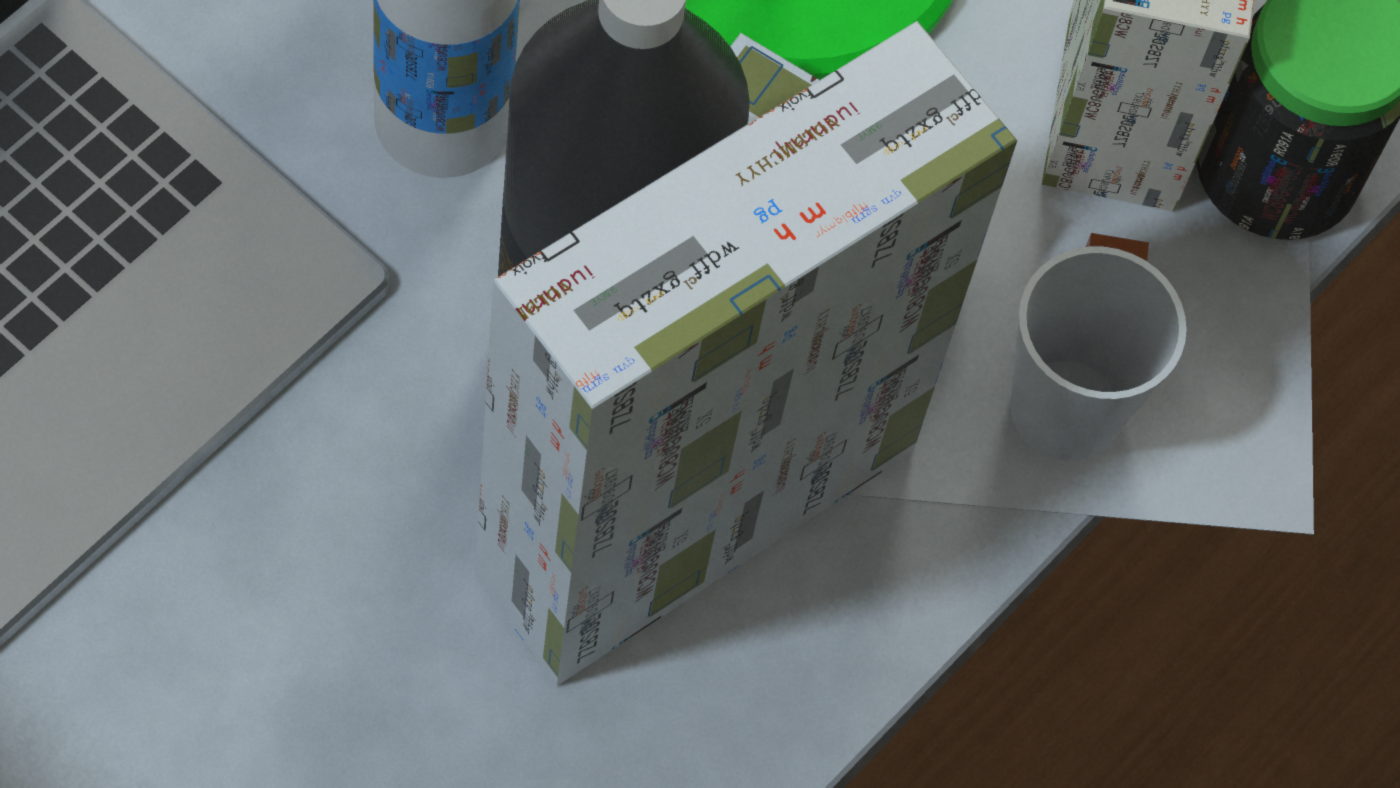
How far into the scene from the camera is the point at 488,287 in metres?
1.531

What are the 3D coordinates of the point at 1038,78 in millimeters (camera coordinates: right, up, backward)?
(151, 141, -1595)

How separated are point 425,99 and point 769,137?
274mm

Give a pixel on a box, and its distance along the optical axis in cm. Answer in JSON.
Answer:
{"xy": [729, 348], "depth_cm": 124.8}

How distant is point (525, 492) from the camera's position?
1337mm

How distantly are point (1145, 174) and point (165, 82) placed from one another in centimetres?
42.5

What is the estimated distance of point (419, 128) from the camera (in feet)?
4.968

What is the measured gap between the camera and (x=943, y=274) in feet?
4.387

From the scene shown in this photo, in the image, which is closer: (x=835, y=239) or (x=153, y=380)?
(x=835, y=239)

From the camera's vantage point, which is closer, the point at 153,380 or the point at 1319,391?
the point at 153,380

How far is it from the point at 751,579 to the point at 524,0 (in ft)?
0.954

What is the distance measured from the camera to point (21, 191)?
151.9 centimetres

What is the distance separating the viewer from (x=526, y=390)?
126.3 cm

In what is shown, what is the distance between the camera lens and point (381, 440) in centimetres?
149.8

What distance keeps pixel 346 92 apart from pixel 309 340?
0.417 feet

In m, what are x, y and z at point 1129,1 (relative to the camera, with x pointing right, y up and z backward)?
(0.172, 0.157, -1.436)

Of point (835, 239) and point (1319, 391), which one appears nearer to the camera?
point (835, 239)

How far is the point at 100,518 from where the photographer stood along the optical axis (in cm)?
146.1
